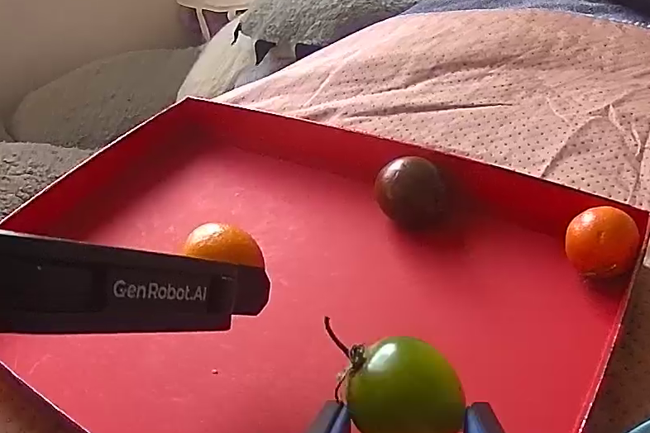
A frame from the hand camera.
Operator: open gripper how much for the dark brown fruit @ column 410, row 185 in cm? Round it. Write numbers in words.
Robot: Four centimetres
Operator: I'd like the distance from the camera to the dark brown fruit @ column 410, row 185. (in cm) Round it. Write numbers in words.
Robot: Thirty-four centimetres
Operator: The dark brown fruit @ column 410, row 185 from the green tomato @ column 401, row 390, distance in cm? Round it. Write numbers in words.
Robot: Twenty-one centimetres
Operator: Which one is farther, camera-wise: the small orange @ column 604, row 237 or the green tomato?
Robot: The small orange
